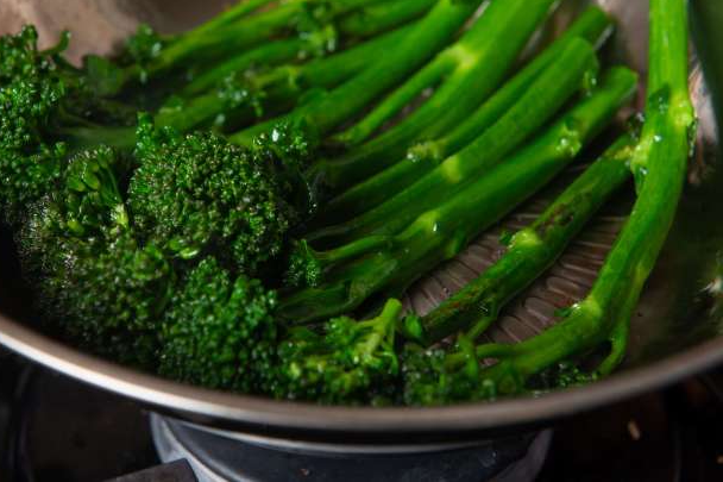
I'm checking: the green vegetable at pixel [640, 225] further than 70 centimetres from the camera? no
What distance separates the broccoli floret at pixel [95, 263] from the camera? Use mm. approx. 350 millimetres
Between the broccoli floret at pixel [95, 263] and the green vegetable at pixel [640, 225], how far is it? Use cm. approx. 15.2 centimetres
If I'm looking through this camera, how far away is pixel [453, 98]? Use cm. approx. 43.4 centimetres
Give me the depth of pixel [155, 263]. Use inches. approx. 13.6 inches
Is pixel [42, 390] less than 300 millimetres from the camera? no
